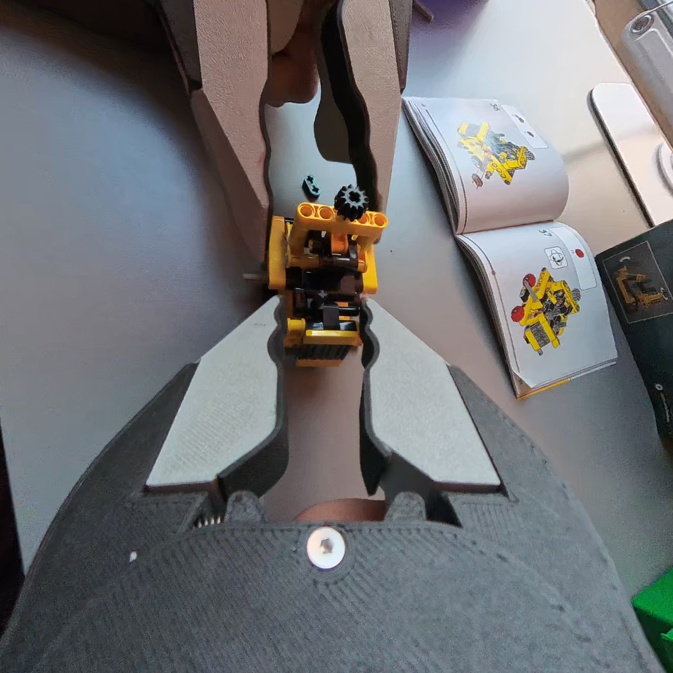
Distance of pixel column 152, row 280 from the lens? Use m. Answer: 0.163 metres
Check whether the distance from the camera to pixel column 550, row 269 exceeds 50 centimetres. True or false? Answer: false
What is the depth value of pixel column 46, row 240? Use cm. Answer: 15.2 centimetres
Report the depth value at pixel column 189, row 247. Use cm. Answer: 17.3 centimetres
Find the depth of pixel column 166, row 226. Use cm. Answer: 17.2 centimetres
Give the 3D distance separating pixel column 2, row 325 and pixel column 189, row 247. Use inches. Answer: 3.6 inches
